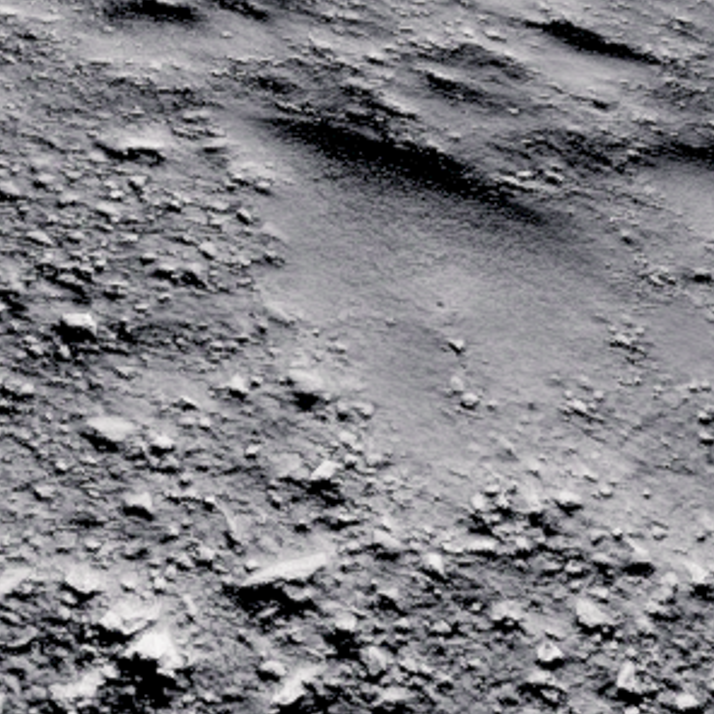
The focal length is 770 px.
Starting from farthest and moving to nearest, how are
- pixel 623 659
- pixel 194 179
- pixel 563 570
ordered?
pixel 194 179
pixel 563 570
pixel 623 659

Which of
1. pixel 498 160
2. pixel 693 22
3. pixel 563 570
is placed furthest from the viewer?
pixel 693 22

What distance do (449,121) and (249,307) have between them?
4.79ft

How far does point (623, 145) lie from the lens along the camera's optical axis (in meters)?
3.34

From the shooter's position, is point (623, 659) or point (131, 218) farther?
point (131, 218)

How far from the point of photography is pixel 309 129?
9.56ft

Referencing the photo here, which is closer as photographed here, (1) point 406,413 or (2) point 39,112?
(1) point 406,413

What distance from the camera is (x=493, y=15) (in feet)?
13.4

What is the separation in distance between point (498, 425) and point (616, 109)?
2.19 metres

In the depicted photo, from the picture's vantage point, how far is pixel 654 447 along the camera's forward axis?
2174 millimetres

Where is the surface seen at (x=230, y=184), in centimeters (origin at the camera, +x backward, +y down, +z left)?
(-258, -59, 43)

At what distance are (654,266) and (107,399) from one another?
194cm

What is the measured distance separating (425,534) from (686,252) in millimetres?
1690

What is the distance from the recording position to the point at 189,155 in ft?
8.67

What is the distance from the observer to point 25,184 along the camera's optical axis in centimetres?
237

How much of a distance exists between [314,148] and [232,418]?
4.23ft

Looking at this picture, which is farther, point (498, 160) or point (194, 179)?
point (498, 160)

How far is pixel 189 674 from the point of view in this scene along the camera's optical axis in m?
1.55

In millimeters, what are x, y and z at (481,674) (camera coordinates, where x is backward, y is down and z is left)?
(-1661, 642, -257)

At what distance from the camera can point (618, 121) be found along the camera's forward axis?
350cm

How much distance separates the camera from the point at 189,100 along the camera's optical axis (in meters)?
2.88

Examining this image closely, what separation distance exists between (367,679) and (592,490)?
30.7 inches

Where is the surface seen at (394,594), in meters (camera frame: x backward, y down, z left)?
(-1.74, 0.51, -0.08)
